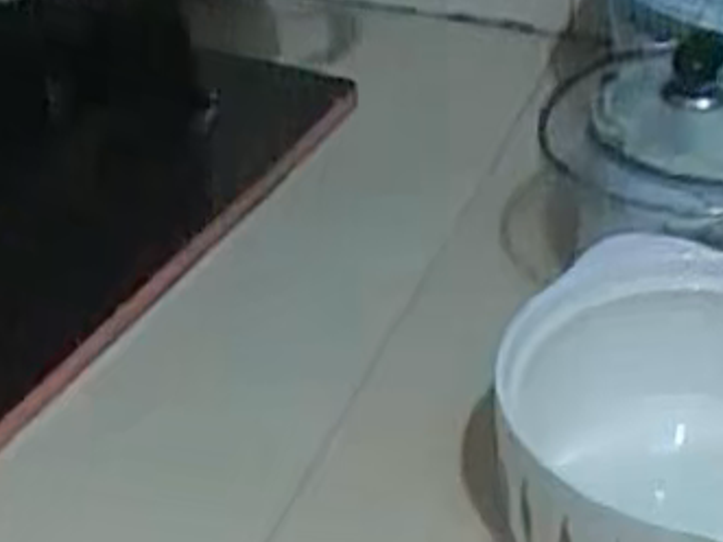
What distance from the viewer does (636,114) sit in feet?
2.12

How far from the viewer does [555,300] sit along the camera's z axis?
0.57m

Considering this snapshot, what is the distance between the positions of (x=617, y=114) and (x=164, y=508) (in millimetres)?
327

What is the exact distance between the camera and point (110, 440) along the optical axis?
795 mm

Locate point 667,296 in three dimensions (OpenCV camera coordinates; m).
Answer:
(0.131, 0.011, 0.592)

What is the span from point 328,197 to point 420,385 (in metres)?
0.14

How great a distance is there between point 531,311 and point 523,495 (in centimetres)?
9.7

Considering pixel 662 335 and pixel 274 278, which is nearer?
pixel 662 335

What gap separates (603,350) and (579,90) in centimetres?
13.2

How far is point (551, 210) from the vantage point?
0.76 metres

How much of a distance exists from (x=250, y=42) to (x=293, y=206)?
30.1 centimetres

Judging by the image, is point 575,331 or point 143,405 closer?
point 575,331

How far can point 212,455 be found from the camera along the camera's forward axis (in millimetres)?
758

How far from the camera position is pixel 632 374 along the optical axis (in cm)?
59.7

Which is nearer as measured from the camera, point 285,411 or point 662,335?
point 662,335

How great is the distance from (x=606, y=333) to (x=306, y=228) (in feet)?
0.72

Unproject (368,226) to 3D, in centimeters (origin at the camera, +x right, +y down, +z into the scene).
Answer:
(0.4, -2.3, 72.4)

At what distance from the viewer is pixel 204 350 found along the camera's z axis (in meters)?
0.78

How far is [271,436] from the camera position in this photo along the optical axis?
0.73 m

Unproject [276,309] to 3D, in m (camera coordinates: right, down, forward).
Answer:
(-0.047, 0.022, 0.791)

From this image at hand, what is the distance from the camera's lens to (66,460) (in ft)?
2.64
